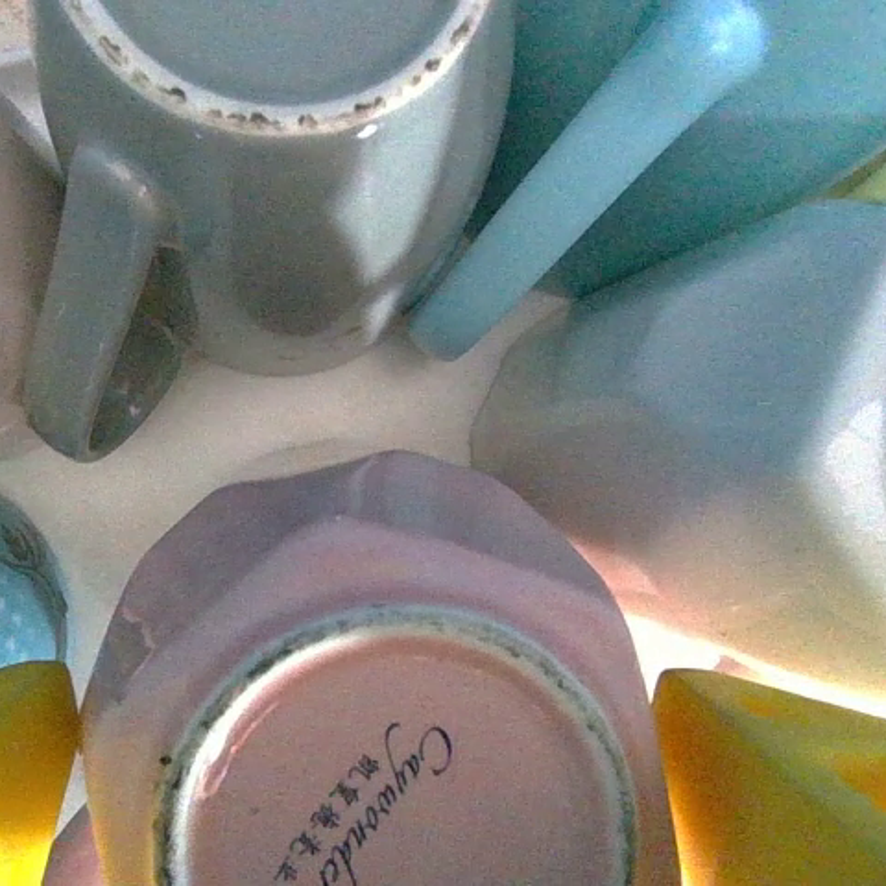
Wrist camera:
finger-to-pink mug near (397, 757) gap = 1.9 cm
